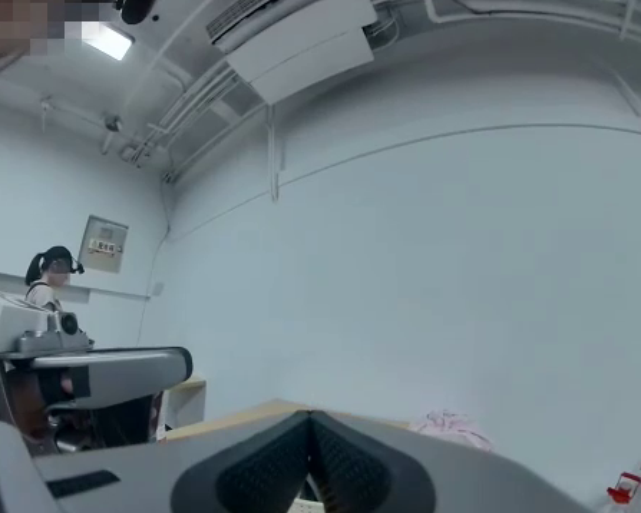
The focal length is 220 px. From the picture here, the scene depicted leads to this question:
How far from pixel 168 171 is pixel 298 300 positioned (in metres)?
2.643

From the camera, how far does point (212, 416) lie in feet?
4.075

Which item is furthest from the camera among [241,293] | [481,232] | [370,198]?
[241,293]

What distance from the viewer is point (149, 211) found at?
7.417ft

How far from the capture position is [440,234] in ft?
3.132

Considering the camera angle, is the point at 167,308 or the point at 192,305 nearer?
the point at 192,305

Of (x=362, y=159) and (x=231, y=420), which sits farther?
(x=362, y=159)

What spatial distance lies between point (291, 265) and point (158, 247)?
2.041 meters

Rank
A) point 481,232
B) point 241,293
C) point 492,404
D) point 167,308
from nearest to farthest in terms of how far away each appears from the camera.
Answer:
point 492,404 → point 481,232 → point 241,293 → point 167,308

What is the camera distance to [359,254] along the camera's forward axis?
3.659 ft

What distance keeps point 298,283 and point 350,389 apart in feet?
2.102

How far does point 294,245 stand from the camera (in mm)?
1335

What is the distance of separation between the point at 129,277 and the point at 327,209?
227.6 centimetres

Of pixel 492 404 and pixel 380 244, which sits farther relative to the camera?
pixel 380 244

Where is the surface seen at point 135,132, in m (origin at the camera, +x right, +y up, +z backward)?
(-1.961, 1.466, -1.830)

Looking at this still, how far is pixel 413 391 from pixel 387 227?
787mm

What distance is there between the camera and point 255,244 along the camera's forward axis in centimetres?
151.4

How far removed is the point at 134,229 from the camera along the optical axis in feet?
6.765

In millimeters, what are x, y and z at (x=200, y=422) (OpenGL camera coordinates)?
(-993, -1320, -1287)

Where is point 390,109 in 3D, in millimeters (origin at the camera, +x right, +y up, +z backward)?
(465, 989, -1333)

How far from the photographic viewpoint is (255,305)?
1.343 m

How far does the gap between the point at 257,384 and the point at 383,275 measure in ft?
3.253

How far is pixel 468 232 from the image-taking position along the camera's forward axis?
89.6 cm
